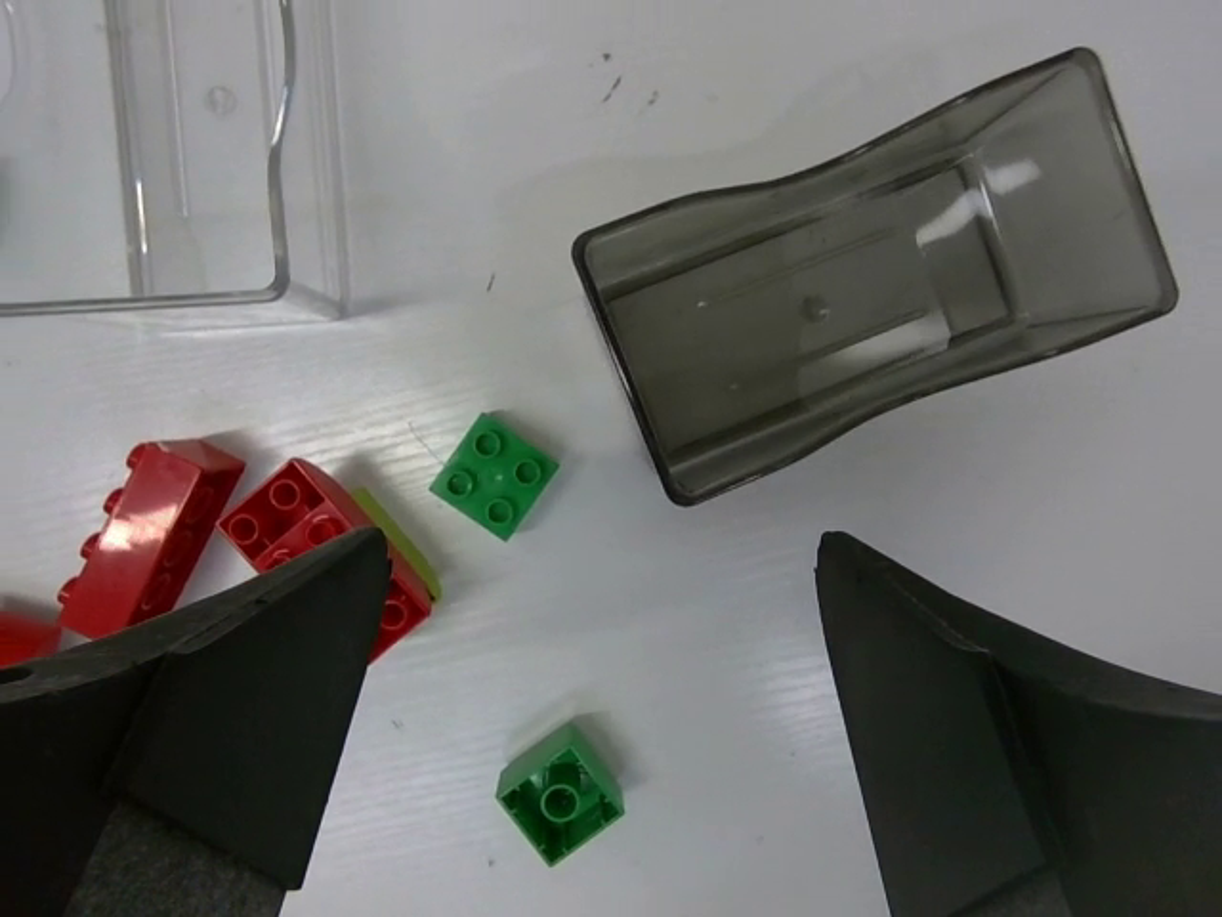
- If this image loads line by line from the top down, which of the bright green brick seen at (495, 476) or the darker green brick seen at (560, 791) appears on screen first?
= the bright green brick
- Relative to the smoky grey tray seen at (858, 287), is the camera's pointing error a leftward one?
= yes
